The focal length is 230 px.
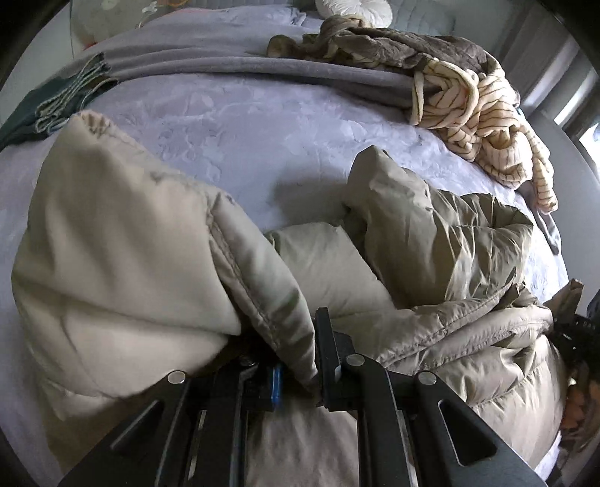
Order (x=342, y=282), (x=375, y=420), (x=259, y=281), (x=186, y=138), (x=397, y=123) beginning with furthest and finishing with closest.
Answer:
1. (x=397, y=123)
2. (x=186, y=138)
3. (x=342, y=282)
4. (x=259, y=281)
5. (x=375, y=420)

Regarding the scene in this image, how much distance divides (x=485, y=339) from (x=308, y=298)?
12.9 centimetres

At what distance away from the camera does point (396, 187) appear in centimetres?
14.2

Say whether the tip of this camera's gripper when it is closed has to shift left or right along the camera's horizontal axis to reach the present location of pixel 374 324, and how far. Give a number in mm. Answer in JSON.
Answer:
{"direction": "right", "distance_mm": 40}

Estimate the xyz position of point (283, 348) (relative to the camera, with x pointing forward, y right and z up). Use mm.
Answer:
(80, -6, -34)

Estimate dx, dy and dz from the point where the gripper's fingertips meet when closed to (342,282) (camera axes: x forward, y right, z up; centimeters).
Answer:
(0.0, 2.5, 2.1)

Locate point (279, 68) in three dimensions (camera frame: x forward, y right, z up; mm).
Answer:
(270, -31, 295)

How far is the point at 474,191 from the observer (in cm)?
28.8

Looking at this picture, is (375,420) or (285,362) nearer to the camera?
(375,420)

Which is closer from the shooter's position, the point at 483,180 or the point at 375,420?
the point at 375,420

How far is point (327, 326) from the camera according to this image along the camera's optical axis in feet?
0.310

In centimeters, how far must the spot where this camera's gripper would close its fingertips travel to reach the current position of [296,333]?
5.1

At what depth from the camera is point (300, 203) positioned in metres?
0.186

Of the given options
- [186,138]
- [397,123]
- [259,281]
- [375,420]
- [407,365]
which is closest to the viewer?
[375,420]

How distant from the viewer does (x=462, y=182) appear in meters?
0.291

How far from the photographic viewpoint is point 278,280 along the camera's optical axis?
8.4 cm

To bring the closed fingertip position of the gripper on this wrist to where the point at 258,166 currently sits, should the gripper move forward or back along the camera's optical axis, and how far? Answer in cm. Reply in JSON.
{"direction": "forward", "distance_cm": 6.4}

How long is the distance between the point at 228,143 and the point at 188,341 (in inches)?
7.57

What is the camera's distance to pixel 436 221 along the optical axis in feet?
0.448

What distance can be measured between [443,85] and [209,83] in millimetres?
364

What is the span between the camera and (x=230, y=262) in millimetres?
78

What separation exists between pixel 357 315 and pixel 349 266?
30mm

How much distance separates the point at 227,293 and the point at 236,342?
0.92 inches

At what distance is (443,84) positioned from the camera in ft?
0.769

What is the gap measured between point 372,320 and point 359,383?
0.056 m

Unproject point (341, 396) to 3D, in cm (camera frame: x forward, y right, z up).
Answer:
(6.2, 1.3, -4.3)

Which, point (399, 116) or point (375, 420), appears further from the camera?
point (399, 116)
